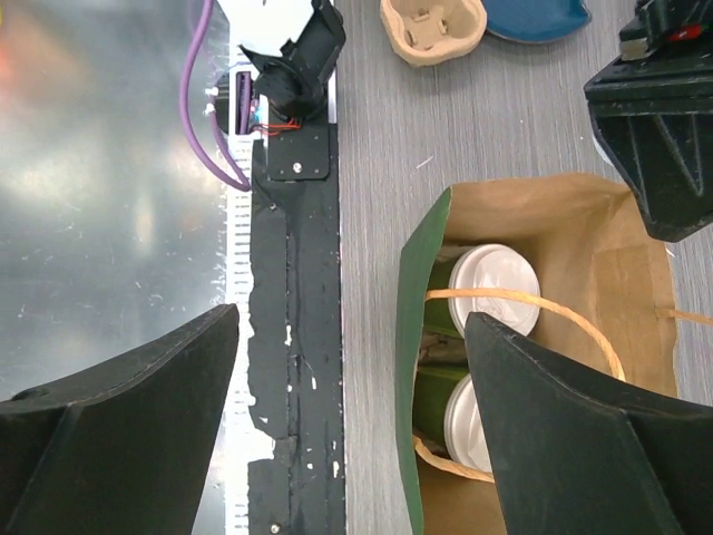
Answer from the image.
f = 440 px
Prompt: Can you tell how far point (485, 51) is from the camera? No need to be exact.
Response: 52 cm

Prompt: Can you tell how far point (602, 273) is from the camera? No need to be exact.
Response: 26 cm

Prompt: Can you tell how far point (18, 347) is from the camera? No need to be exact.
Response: 49 cm

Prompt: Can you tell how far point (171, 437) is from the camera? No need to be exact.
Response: 10 cm

